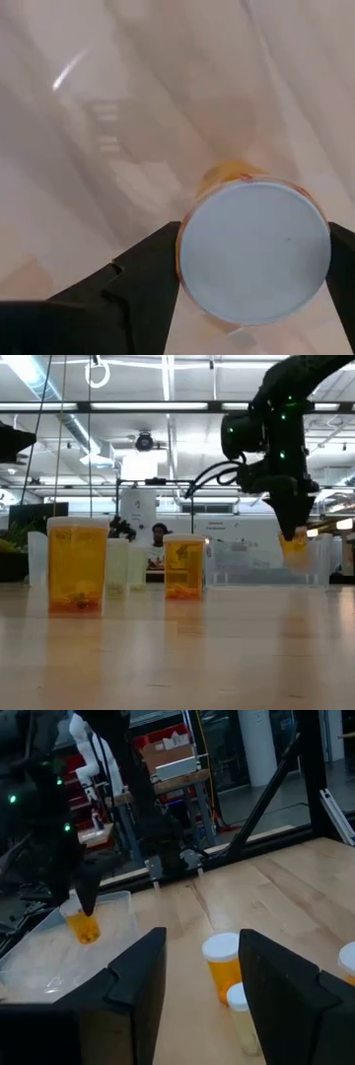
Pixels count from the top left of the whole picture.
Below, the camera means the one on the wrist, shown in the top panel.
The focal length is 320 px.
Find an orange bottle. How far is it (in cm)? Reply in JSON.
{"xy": [251, 250], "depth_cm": 9.0}
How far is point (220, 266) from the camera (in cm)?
9.0
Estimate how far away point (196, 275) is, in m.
0.090
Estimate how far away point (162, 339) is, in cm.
8.2
